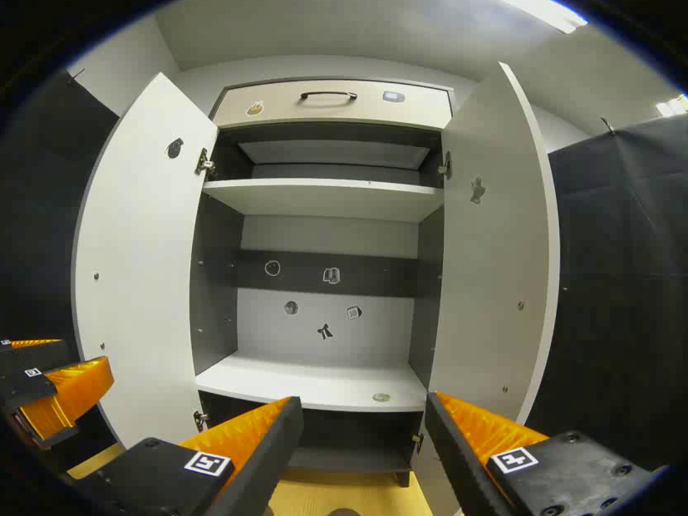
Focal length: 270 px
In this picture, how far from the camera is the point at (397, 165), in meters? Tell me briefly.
The distance between the lens and the point at (397, 165) is 0.693m.
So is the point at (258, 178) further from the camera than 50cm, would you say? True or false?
true
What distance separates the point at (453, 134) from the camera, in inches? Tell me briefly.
The estimated depth of the point at (453, 134) from the camera is 15.6in.
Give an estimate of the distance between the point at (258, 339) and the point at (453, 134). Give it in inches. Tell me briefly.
Going straight from the point at (258, 339) to the point at (453, 134) covers 29.1in.
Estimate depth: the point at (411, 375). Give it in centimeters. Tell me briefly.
Seen from the camera, the point at (411, 375) lies at a depth of 57.4cm.
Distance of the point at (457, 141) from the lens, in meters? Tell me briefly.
From where the picture was taken, the point at (457, 141) is about 0.380m away.
